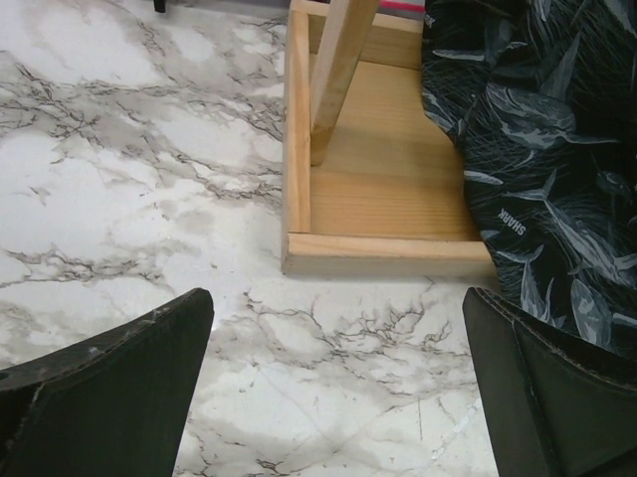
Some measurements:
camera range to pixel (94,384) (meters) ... 0.085
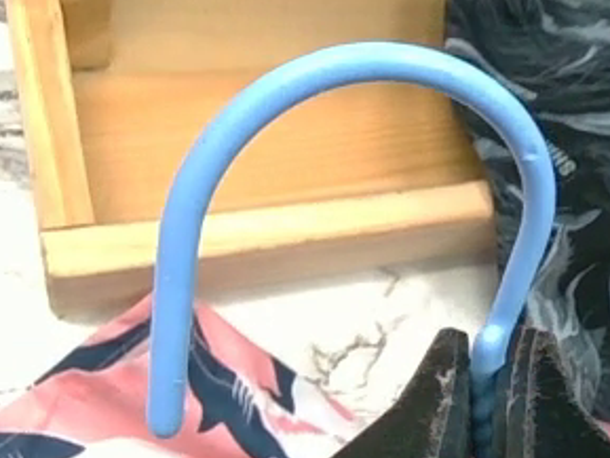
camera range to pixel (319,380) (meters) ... 0.373
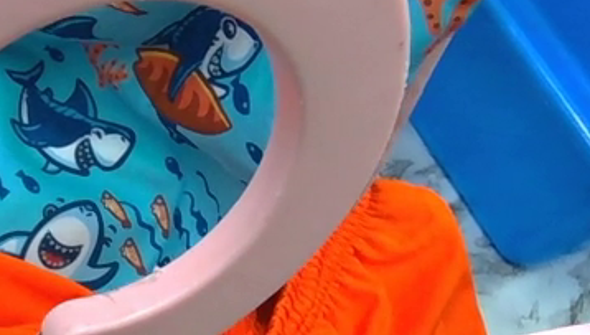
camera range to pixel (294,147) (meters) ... 0.096
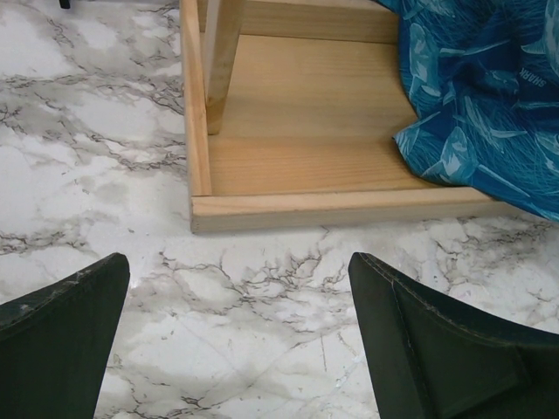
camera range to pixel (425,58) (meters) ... 0.429
